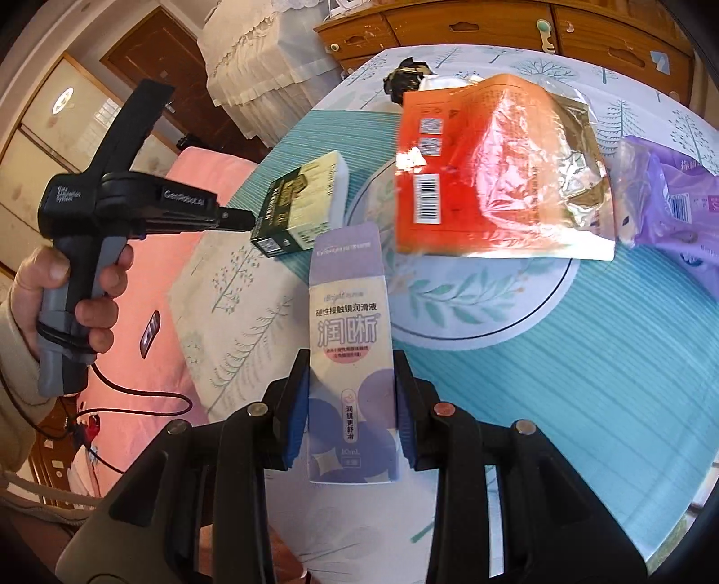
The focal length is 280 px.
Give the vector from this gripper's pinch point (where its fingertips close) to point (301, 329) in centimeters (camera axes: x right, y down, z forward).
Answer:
(-4.2, 0.1, 9.1)

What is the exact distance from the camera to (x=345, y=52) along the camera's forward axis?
2.570 ft

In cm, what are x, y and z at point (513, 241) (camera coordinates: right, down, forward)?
(9.6, -2.5, 14.3)

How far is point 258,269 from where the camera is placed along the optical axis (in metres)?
0.282

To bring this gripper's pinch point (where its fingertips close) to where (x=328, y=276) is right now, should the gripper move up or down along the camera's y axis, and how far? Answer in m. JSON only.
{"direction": "up", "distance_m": 0.040}

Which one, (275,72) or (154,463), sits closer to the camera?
(154,463)

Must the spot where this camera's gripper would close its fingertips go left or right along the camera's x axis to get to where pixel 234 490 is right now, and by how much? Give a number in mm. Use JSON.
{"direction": "left", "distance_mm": 26}

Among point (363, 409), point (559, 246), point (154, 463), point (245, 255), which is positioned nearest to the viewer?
point (154, 463)

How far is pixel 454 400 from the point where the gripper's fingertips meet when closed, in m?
0.067

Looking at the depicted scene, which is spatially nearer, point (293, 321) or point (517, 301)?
point (517, 301)

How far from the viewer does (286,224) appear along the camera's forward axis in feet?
0.782

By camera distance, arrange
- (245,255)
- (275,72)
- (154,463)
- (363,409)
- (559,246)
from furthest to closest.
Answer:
(275,72) > (245,255) > (559,246) > (363,409) > (154,463)

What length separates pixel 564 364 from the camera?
116mm

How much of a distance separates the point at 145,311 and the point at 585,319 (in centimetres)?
104.4

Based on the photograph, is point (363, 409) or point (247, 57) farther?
point (247, 57)

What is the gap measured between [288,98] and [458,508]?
155.8 cm

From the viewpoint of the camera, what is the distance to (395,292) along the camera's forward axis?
191 mm

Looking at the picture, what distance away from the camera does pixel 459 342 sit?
6.12 inches

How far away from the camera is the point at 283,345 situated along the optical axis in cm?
22.3

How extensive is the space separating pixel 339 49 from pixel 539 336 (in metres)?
1.148

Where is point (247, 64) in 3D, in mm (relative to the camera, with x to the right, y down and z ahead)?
(-566, -1178, 1063)

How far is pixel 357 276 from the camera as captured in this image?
0.371ft

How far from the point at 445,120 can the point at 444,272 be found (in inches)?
4.02

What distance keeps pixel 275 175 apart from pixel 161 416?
64.1 cm

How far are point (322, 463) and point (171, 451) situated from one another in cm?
5.7

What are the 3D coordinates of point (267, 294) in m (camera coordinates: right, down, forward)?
(-0.082, 0.010, 0.259)

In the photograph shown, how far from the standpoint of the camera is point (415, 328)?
6.83 inches
